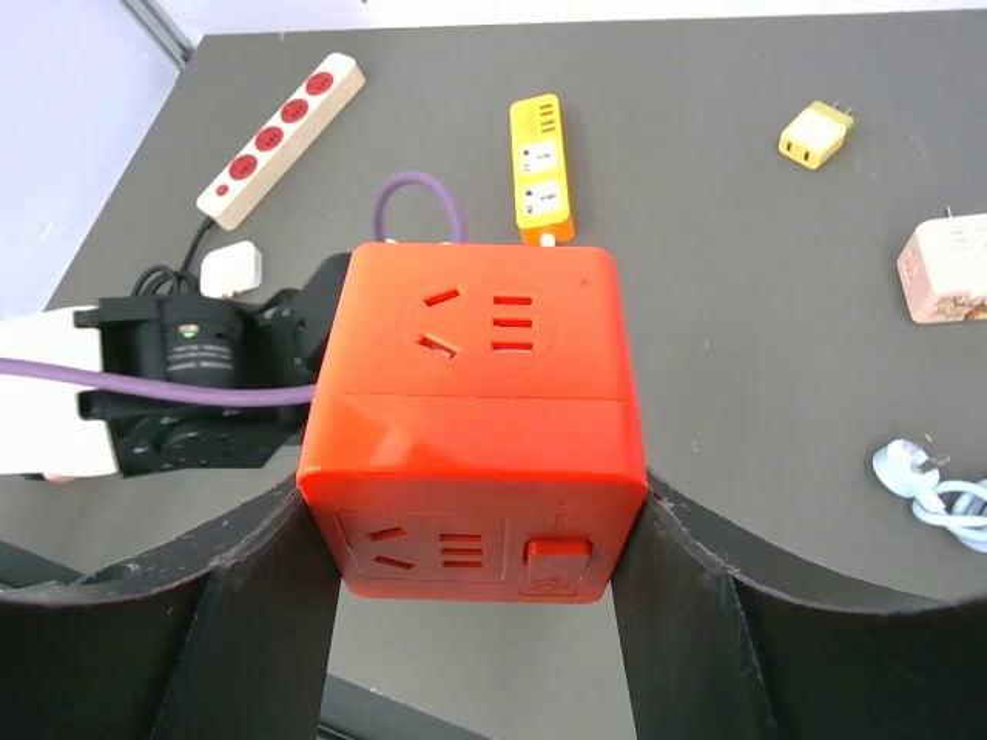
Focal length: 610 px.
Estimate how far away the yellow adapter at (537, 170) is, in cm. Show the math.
Physical span: about 4.8 cm
Edges: (514, 173), (565, 167)
Span in the image = sqrt((565 - 514)^2 + (173 - 167)^2) = 51 px
Depth = focal length * physical span / span in the image = 610 * 4.8 / 51 = 57.4 cm
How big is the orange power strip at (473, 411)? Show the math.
Physical span: about 7.9 cm
Edges: (470, 598), (477, 245)
Span in the image = sqrt((477 - 470)^2 + (598 - 245)^2) = 353 px
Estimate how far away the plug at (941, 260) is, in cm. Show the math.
Physical span: about 7.4 cm
Edges: (941, 218), (941, 321)
Span in the image = 321 - 218 = 103 px
Depth = focal length * physical span / span in the image = 610 * 7.4 / 103 = 43.8 cm
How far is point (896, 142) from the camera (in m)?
0.519
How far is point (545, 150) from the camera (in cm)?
57.5
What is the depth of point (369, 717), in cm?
45.1
